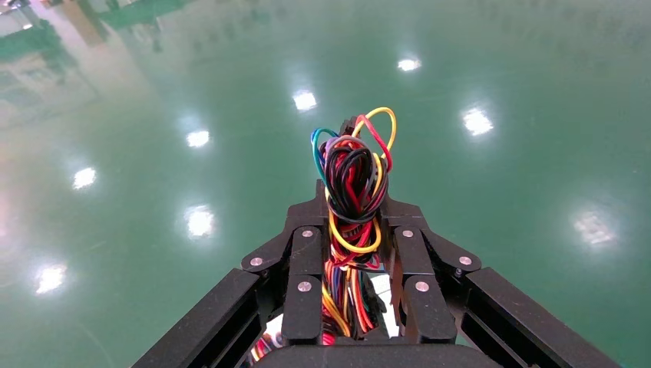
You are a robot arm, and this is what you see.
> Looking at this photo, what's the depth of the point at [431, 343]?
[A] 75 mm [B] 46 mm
[A] 75 mm
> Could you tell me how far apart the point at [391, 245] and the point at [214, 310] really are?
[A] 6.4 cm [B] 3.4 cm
[A] 6.4 cm
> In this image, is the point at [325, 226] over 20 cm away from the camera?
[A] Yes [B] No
[B] No
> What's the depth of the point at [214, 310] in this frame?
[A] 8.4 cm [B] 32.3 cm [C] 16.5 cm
[A] 8.4 cm
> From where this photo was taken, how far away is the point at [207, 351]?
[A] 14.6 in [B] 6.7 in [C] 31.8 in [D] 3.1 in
[D] 3.1 in
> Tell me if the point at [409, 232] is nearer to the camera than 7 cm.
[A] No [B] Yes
[A] No
